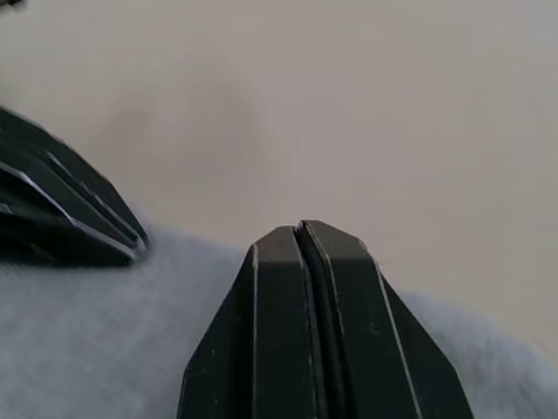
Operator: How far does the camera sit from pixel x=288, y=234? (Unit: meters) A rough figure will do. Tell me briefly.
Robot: Close to 0.09 meters.
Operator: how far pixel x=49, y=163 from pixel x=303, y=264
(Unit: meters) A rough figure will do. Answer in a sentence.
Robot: It's about 0.08 meters.
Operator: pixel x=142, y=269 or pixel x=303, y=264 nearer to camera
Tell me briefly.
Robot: Should be pixel x=303, y=264.
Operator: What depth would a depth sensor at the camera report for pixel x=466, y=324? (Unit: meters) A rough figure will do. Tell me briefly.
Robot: 0.09 meters, roughly.
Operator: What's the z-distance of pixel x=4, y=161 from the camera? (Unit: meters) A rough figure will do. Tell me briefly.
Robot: Around 0.12 meters.
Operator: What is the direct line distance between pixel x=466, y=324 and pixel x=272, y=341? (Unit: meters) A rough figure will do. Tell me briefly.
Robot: ~0.04 meters
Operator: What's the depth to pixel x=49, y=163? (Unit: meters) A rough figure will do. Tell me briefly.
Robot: Around 0.13 meters.
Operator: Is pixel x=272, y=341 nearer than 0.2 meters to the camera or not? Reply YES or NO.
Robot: YES
